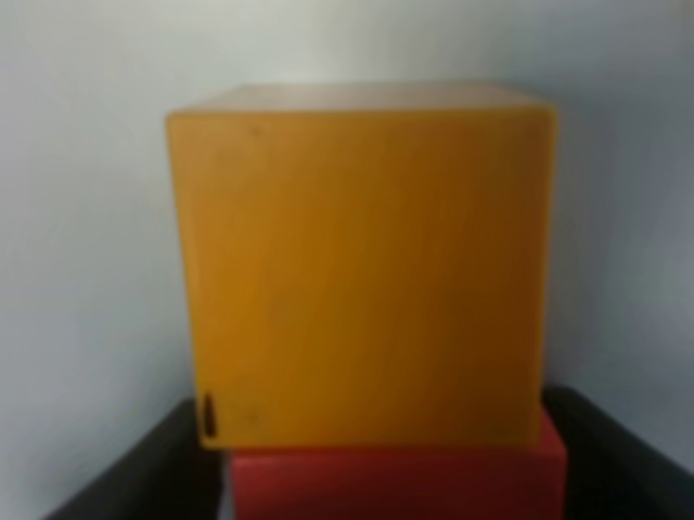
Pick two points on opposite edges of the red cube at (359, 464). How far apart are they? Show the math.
Actual size ≈ 4.6 cm
Edge pixels: (231, 464), (566, 464)
Apparent size = 566 - 231 = 335 px
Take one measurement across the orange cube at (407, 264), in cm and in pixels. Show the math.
Actual size ≈ 4.5 cm
Edge pixels: (185, 266), (545, 263)
Apparent size = √((545 - 185)² + (266 - 263)²) = 360 px
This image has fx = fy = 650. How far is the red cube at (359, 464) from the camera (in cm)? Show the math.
Distance = focal length × actual size / apparent size = 650 × 4.6 / 335 = 8.9 cm
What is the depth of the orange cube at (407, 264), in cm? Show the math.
Distance = focal length × actual size / apparent size = 650 × 4.5 / 360 = 8.1 cm
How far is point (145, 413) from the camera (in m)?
0.130
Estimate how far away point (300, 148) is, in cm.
7.7
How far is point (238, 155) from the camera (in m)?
0.078
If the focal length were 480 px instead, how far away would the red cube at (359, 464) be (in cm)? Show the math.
Distance = focal length × actual size / apparent size = 480 × 4.6 / 335 = 6.6 cm
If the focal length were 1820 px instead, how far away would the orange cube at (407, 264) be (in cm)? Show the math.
Distance = focal length × actual size / apparent size = 1820 × 4.5 / 360 = 22.8 cm
